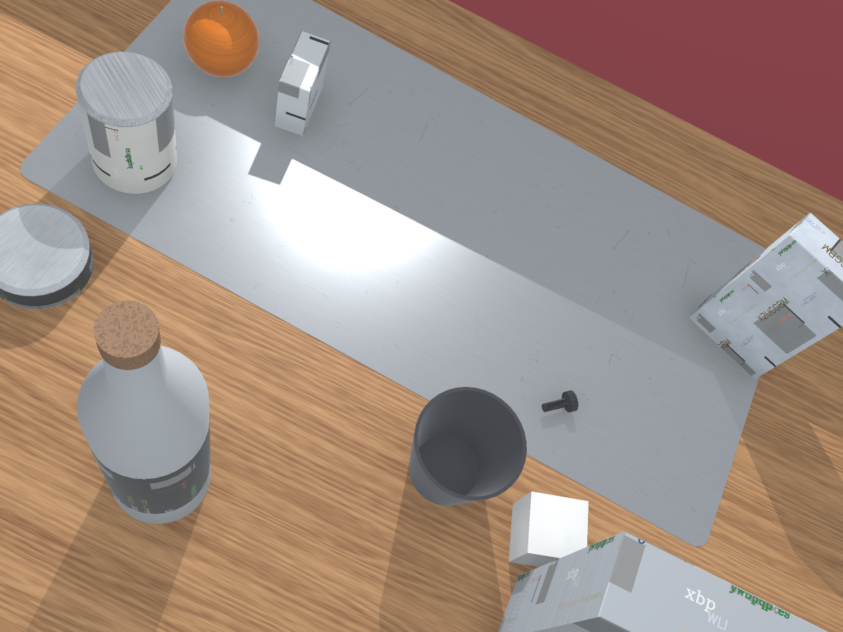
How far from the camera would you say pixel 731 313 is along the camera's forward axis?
80.6 centimetres

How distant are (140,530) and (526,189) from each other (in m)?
0.483

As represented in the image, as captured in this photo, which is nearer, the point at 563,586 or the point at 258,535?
the point at 563,586

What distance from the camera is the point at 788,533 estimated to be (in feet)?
2.566

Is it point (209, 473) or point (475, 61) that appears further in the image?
point (475, 61)

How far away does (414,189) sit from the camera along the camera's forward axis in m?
0.845

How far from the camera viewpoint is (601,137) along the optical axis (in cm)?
92.3

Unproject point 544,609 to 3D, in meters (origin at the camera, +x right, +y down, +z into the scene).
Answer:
(0.086, 0.206, 0.606)

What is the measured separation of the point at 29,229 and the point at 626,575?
0.533 m

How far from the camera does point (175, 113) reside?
822 millimetres

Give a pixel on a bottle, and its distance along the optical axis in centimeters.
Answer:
(146,417), 47.9 centimeters

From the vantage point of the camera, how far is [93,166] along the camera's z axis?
2.533ft

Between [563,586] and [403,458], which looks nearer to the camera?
[563,586]

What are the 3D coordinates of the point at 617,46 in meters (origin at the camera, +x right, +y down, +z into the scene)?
(0.263, -0.361, 1.159)

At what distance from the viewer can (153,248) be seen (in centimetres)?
76.2

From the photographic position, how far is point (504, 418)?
2.260 feet

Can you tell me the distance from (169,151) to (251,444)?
26.4cm

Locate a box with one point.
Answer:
(301,83)

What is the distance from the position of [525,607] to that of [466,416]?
6.11 inches
